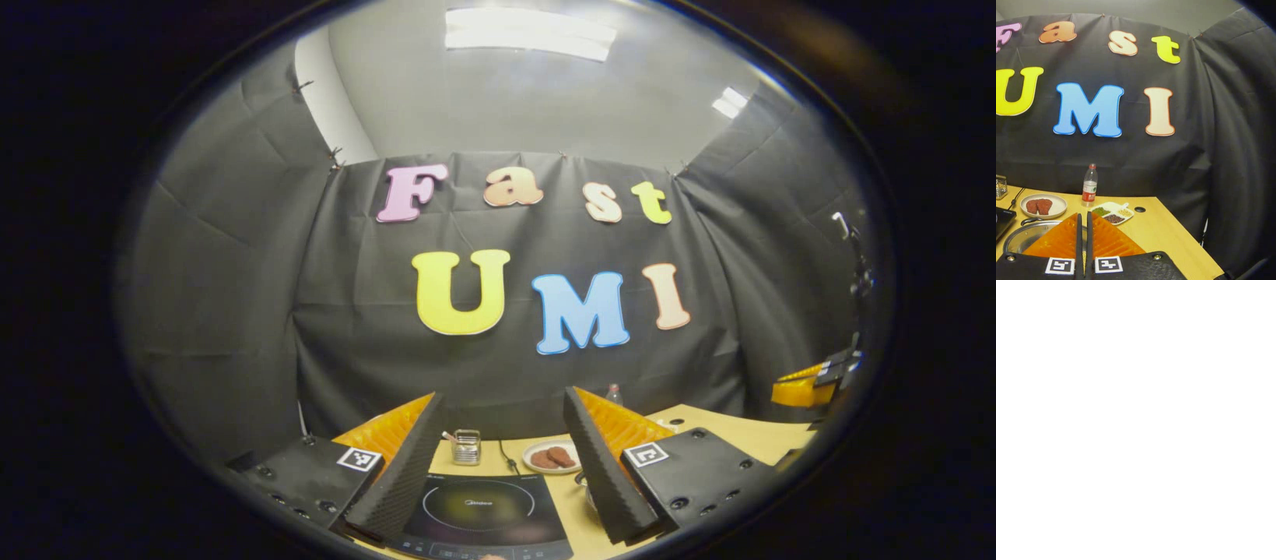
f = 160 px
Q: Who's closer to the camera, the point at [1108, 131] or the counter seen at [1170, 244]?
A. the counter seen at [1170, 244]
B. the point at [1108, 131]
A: A. the counter seen at [1170, 244]
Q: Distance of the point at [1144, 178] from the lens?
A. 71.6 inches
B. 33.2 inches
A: B. 33.2 inches
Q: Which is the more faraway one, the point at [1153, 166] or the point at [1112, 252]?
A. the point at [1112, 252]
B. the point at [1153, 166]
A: B. the point at [1153, 166]
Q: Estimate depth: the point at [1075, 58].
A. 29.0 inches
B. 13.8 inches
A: A. 29.0 inches
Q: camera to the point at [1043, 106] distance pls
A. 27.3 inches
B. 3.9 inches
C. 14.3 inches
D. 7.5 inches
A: A. 27.3 inches
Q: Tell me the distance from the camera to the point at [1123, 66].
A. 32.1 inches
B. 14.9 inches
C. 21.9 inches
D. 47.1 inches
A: A. 32.1 inches
